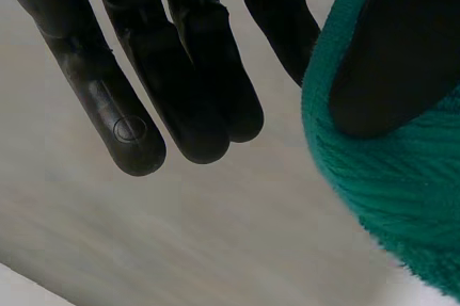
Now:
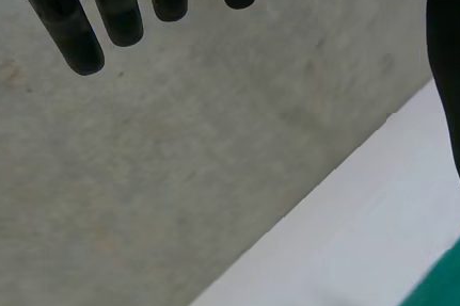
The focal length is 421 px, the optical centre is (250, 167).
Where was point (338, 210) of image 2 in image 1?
out of view
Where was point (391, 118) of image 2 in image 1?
out of view
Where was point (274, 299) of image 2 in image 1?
out of view
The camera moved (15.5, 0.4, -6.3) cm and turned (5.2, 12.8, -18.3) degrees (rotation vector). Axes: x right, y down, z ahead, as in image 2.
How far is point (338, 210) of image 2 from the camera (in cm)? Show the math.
In image 1: out of view, so can't triangulate
Estimated depth ≈ 51.1 cm
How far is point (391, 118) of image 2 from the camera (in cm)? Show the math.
In image 1: out of view, so can't triangulate
Estimated depth ≈ 68.3 cm
